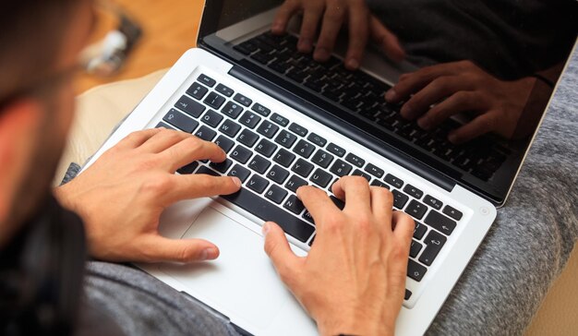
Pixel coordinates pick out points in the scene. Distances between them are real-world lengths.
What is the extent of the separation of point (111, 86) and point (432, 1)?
1.64ft

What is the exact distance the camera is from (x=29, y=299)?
1.25ft

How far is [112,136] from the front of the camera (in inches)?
31.6

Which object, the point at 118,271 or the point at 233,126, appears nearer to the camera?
the point at 118,271

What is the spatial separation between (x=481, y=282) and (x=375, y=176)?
16cm

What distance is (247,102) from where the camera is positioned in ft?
2.71

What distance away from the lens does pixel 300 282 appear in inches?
26.2

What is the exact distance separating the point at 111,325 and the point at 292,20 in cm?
41

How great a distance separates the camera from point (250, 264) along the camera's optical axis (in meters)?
0.71

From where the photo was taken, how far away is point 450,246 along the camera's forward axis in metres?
0.74

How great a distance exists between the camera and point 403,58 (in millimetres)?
747

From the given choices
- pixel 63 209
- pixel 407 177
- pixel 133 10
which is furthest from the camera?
pixel 133 10

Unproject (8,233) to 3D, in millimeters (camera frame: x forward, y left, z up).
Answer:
(379, 150, -35)

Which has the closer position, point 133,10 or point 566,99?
point 566,99

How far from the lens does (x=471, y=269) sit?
2.44 ft

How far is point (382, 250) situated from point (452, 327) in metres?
0.11

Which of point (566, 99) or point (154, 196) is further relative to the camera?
point (566, 99)

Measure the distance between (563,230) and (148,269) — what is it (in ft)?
1.55

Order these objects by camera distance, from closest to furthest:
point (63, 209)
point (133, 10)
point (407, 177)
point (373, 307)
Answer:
point (63, 209)
point (373, 307)
point (407, 177)
point (133, 10)

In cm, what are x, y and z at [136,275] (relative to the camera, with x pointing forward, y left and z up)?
(66, 14, -10)

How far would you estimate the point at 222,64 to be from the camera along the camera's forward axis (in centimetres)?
85

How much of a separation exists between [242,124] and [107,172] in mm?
164

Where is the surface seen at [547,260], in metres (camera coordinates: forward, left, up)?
(0.78, -0.29, -0.10)
